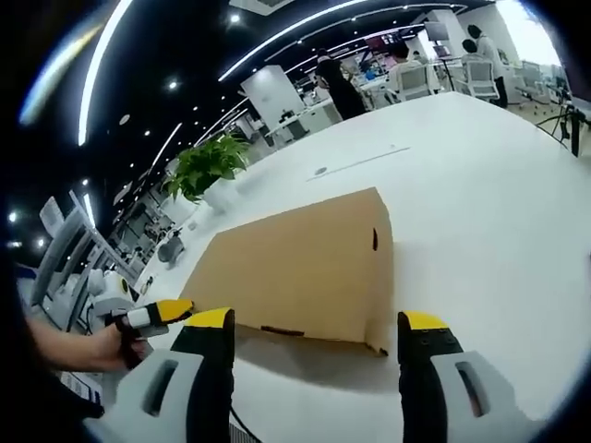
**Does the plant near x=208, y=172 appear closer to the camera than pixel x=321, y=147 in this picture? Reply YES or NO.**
YES

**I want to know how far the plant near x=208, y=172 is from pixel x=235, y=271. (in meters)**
They're about 0.555 m apart.

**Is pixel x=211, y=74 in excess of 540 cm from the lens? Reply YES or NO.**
NO

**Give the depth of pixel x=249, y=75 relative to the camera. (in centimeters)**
Roughly 395.7 cm from the viewpoint.

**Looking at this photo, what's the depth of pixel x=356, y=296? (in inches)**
4.5 in or so.

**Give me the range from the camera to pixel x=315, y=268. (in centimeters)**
Roughly 14.7 cm from the viewpoint.

